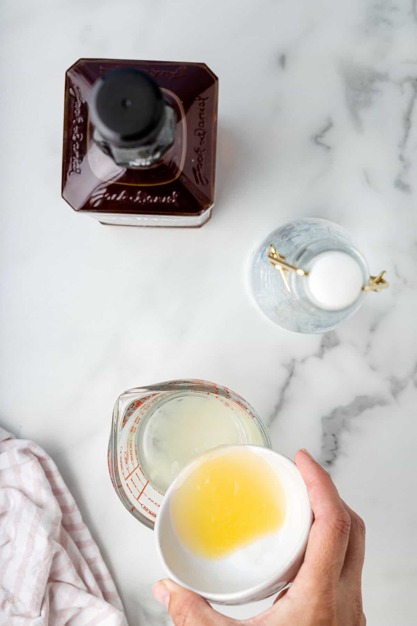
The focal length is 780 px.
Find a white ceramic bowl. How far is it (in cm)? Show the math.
Location: (247, 561)
Opposite edges: (177, 582), (308, 502)
Size in the image = sqrt((308 - 177)^2 + (582 - 502)^2) = 153 px
Real size: about 7.8 cm
Distance from the camera = focal length * real size / size in the image = 780 * 7.8 / 153 = 39.8 cm
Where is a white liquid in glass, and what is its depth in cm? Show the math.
Location: (189, 434)
Opposite edges: (138, 455), (244, 411)
Size in the image = sqrt((244 - 138)^2 + (455 - 411)^2) = 115 px
Real size: about 7.0 cm
Distance from the camera = focal length * real size / size in the image = 780 * 7.0 / 115 = 47.5 cm
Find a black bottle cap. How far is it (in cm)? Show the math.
Location: (126, 107)
Opposite edges: (114, 69), (139, 145)
Size in the image = sqrt((139 - 114)^2 + (145 - 69)^2) = 80 px
Real size: about 3.4 cm
Distance from the camera = focal length * real size / size in the image = 780 * 3.4 / 80 = 33.1 cm
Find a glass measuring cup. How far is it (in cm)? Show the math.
Location: (142, 436)
Opposite edges: (110, 472), (237, 395)
Size in the image = sqrt((237 - 110)^2 + (472 - 395)^2) = 149 px
Real size: about 8.9 cm
Distance from the camera = focal length * real size / size in the image = 780 * 8.9 / 149 = 46.6 cm
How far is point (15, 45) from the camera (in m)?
0.485
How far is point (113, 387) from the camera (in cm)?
49.3
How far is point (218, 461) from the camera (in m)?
0.413
